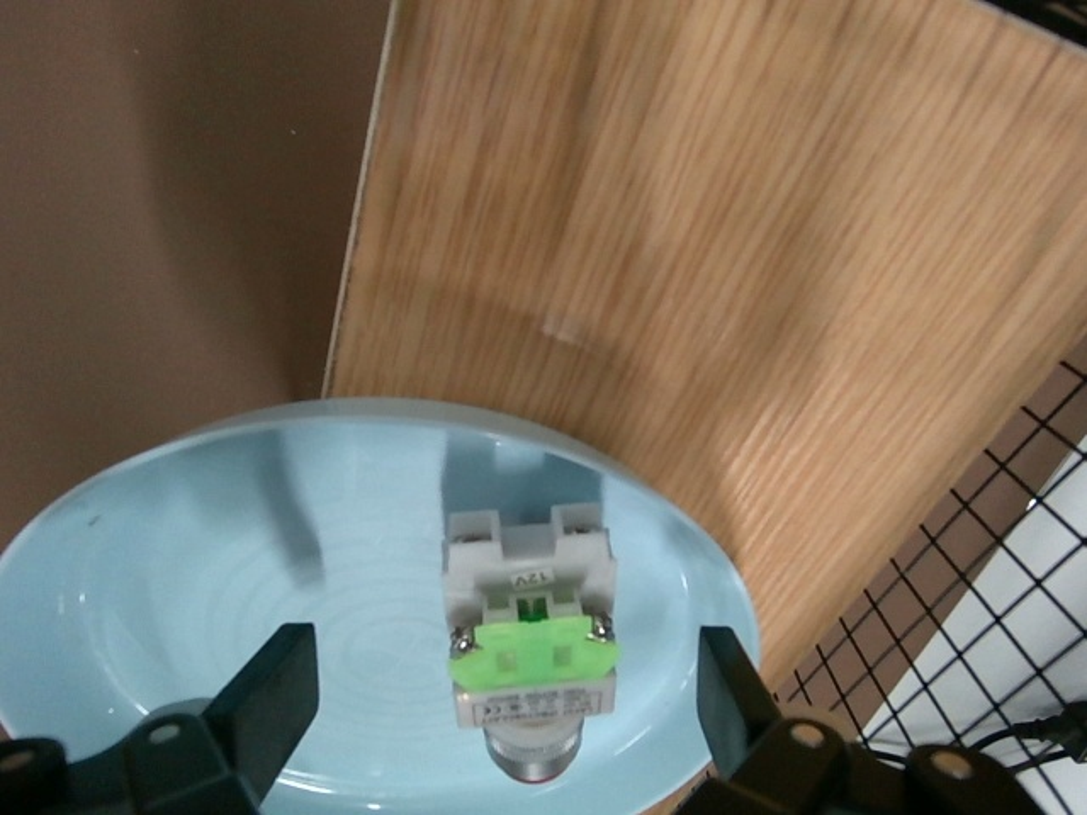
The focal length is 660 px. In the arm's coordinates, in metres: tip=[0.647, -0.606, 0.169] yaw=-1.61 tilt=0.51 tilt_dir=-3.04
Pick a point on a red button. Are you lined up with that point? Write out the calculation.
Red button: at (527, 654)
Spot straight below the gripper: (507, 663)
Error right in the image: about 0.005 m
Error up in the image: about 0.024 m
Image right, in the arm's axes = (cos(yaw), sin(yaw)) = (cos(-1.61), sin(-1.61)) = (-0.039, -0.999)
Image up, in the arm's axes = (-sin(yaw), cos(yaw)) = (0.999, -0.039)
Move = error right * image right + error up * image up = 0.005 * (-0.039, -0.999) + 0.024 * (0.999, -0.039) = (0.024, -0.006) m
New position = tip + move = (0.647, -0.606) + (0.024, -0.006) = (0.671, -0.612) m
Length of the move = sqrt(0.024^2 + (-0.006)^2) = 0.025 m
Lined up (within 0.02 m)? 0.025 >= 0.02, so no
